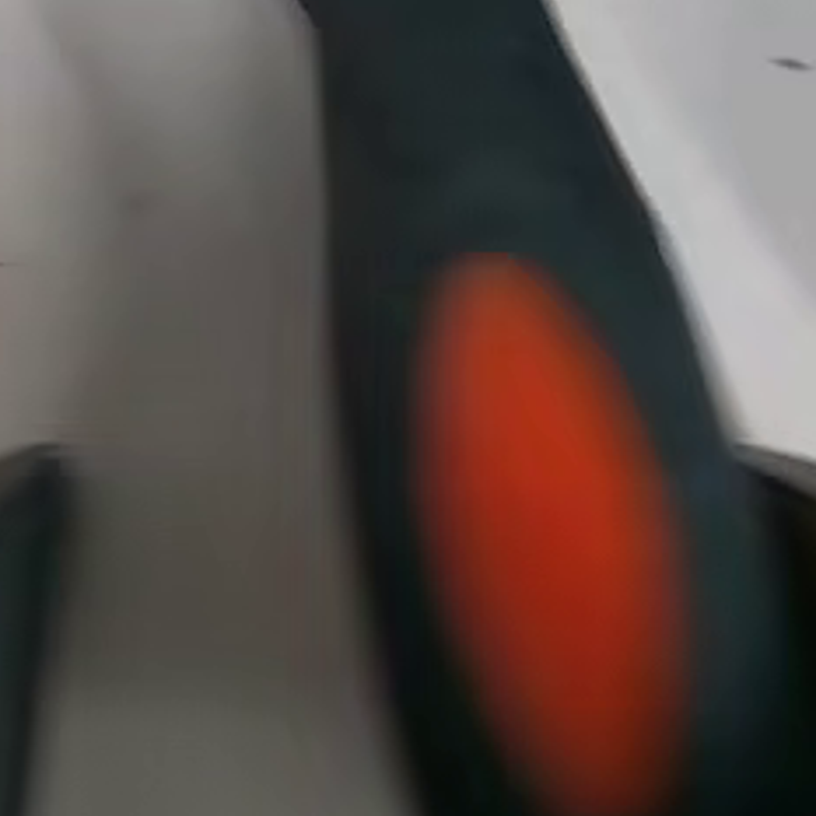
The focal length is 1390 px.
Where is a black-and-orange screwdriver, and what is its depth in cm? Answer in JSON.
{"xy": [614, 744], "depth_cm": 7.5}
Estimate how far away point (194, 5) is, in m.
0.112
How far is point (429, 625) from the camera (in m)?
0.081
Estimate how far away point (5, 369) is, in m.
0.102
